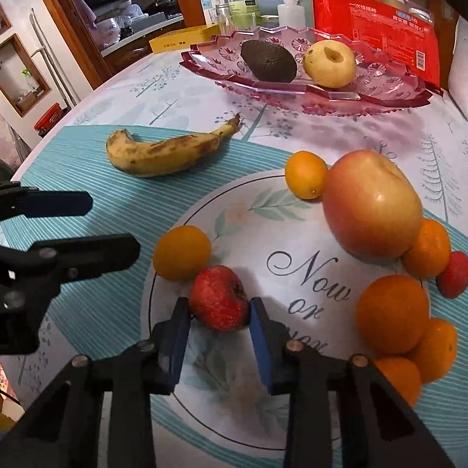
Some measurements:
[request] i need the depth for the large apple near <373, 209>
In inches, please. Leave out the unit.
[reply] 3.4
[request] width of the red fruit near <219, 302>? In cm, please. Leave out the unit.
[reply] 2.9
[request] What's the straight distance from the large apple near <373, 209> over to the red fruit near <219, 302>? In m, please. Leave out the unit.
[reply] 0.087
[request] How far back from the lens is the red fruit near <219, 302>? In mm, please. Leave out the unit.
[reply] 104
